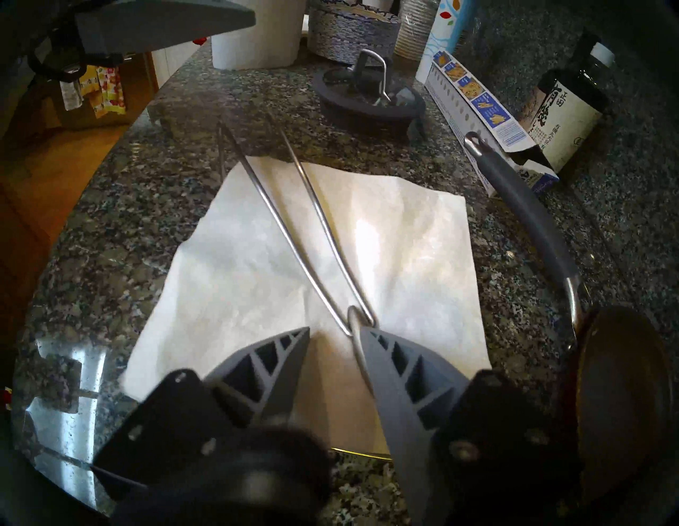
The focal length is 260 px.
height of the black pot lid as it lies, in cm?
5.2
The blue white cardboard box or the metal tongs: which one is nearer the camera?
metal tongs
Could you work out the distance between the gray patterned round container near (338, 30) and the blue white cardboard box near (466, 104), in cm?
26.6
